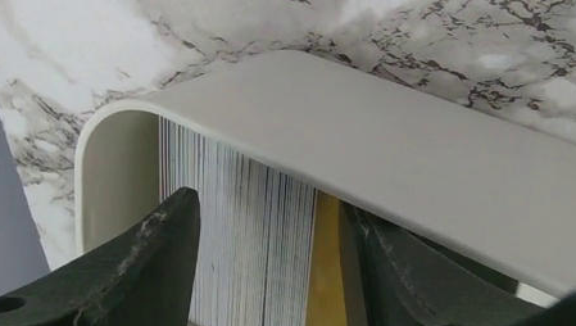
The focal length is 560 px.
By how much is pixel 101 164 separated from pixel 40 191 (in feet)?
0.604

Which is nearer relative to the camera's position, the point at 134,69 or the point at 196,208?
the point at 196,208

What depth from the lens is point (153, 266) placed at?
0.348 feet

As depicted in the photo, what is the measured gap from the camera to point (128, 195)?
6.90 inches

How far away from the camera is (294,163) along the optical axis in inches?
5.02

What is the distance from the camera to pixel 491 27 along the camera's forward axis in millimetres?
165

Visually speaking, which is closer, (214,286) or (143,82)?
(214,286)

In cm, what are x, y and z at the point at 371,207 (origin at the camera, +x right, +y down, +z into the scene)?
(1.8, 0.9, 11.9)

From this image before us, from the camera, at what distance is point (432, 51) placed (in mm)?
177

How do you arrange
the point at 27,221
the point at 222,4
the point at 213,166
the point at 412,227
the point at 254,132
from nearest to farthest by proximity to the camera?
the point at 412,227
the point at 254,132
the point at 213,166
the point at 222,4
the point at 27,221

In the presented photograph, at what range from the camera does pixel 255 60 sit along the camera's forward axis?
181 mm

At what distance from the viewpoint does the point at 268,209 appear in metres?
0.160

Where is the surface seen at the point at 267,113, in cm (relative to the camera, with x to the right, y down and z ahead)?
(-0.5, -1.3, 14.7)

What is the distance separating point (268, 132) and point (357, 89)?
0.154 feet

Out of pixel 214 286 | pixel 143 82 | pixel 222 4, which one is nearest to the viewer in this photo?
pixel 214 286

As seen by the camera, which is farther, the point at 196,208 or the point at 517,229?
the point at 196,208

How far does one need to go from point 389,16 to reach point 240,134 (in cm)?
7.6

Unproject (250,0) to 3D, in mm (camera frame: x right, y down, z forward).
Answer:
(-14, -61, 205)

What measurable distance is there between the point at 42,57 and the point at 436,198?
22.8 centimetres

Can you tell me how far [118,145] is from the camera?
16.3 cm

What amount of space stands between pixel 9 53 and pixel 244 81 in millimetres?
188

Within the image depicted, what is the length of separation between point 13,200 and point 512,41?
33.7cm

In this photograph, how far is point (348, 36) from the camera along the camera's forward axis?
0.190 metres
